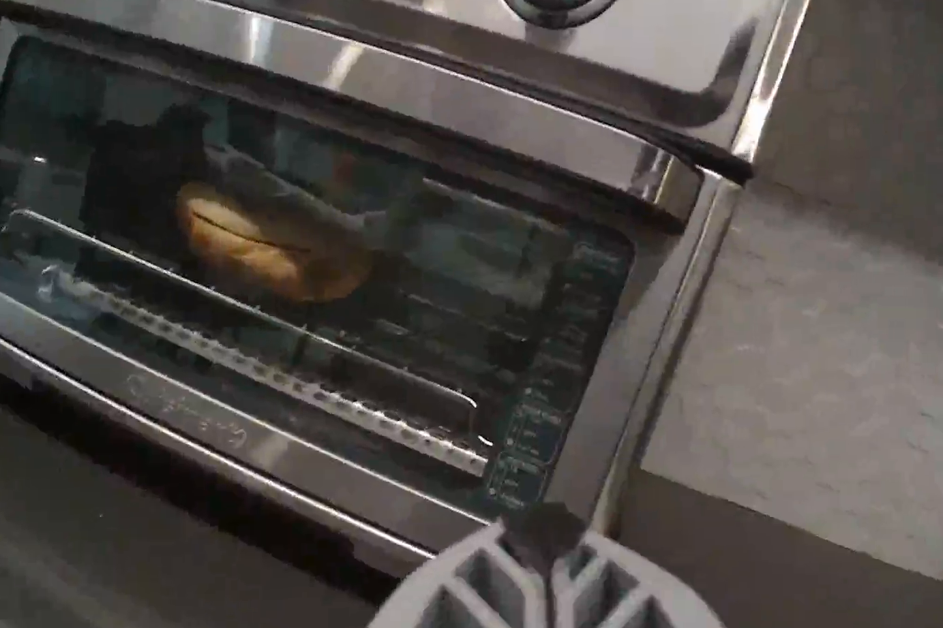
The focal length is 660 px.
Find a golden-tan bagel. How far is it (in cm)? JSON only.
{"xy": [283, 254], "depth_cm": 29.1}
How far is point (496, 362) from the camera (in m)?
0.276
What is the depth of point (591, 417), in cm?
26.6
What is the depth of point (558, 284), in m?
0.265
